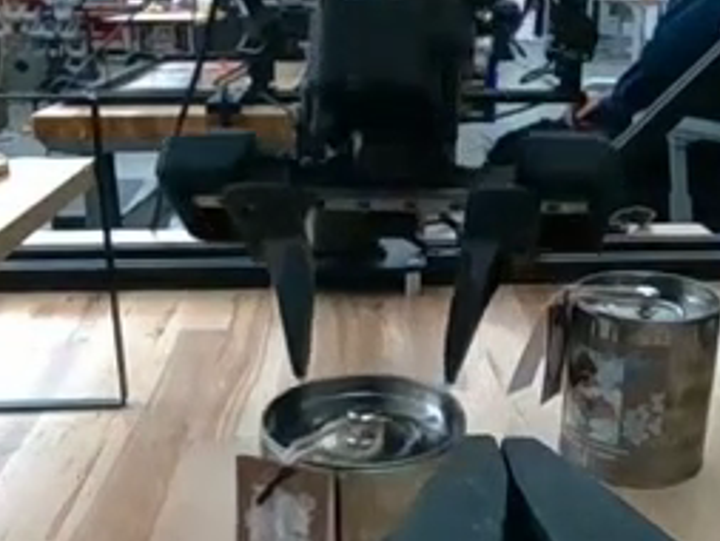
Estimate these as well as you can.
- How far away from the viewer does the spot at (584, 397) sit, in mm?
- The camera is 468 mm from the spot at (584, 397).
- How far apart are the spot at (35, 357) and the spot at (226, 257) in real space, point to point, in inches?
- Straight line: 7.4 in.
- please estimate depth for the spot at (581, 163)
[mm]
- Maybe 376 mm.
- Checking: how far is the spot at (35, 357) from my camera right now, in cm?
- Estimated at 63.1 cm.
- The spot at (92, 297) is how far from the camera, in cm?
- About 73.7 cm from the camera.
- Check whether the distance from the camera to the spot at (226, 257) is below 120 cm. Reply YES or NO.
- YES.
